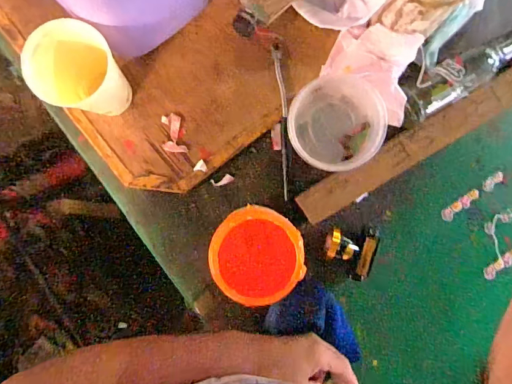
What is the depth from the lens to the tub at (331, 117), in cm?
48.5
